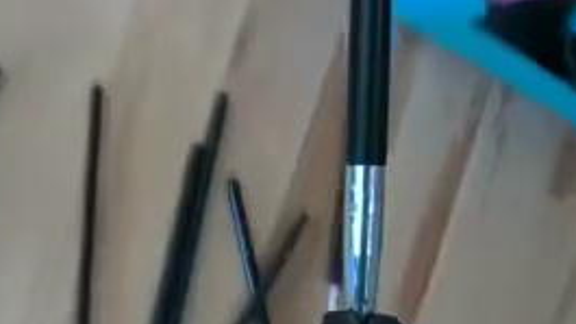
Q: Tell me the distance from the camera to the spot at x=155, y=9. Report lengths in metres.
A: Approx. 0.279 m.
Q: Can you tell how far the spot at x=222, y=120 is from the camera? Report lengths in metres.
A: Approx. 0.290 m.
Q: How much more distant from the viewpoint is the spot at x=409, y=281 than the dark paintbrush near x=364, y=59? Report lengths in metres.
A: Approx. 0.223 m.
Q: Camera-to-spot at x=461, y=66 range? Report lengths in metres.
A: Approx. 0.344 m.
Q: Checking: how far is the spot at x=235, y=127 from my camera right now? Report lengths in metres.
A: Approx. 0.294 m.
Q: what is distance of the spot at x=70, y=159 to the camera
Report lengths in metres.
A: Approx. 0.265 m.
Q: Depth to the spot at x=279, y=85, please. Report lengths in metres.
A: Approx. 0.302 m.
Q: How much distance lies between the dark paintbrush near x=364, y=59 and the spot at x=461, y=66, point to point? Report lengths in metres.
A: Approx. 0.246 m.
